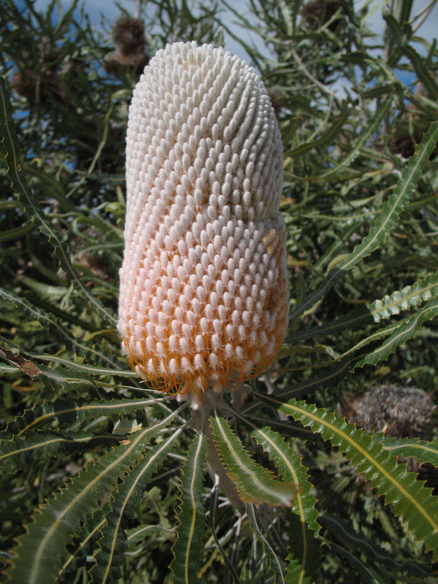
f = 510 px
Q1. How far does the camera sit from the surface at [109, 466] (cm)?
A1. 18.3

Q2. Depth to the surface at [188, 148], please. (Unit: cm)
A2. 19.9

Q3. Depth of the cream flower cone near [203, 223] from the viewer (cm)?
A3. 19.9

Q4. Is the surface at [278, 292] out past 50 centimetres from the camera?
A4. nope

Q5. What's the distance from my viewpoint to the surface at [236, 86] (cm)?
A5. 20.4

